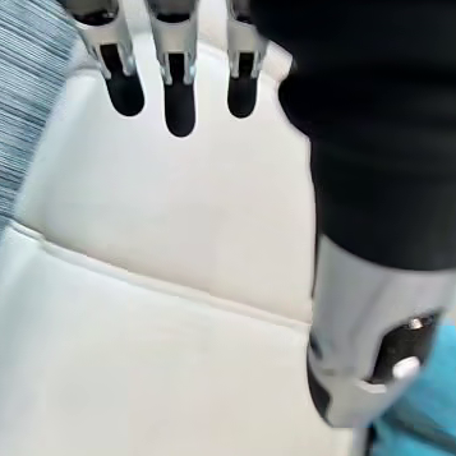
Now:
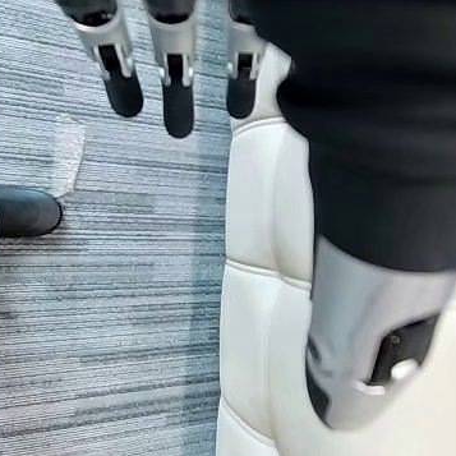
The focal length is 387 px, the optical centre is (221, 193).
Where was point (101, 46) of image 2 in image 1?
on the gripper
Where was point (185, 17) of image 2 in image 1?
on the gripper
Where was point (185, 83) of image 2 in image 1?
on the gripper
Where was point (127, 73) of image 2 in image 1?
on the gripper
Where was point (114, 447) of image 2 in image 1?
out of view
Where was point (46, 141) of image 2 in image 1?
out of view
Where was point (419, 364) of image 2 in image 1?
on the gripper
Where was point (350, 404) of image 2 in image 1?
on the gripper
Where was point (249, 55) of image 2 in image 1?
on the gripper
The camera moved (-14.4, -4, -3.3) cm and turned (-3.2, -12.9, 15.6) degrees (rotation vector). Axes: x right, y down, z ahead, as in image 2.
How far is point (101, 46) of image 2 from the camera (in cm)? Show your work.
Same point in image 1: it moves with the camera, so can't triangulate
Estimated depth ~ 14.1 cm
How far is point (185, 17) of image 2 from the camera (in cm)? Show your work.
Same point in image 1: it moves with the camera, so can't triangulate
Estimated depth ~ 13.3 cm
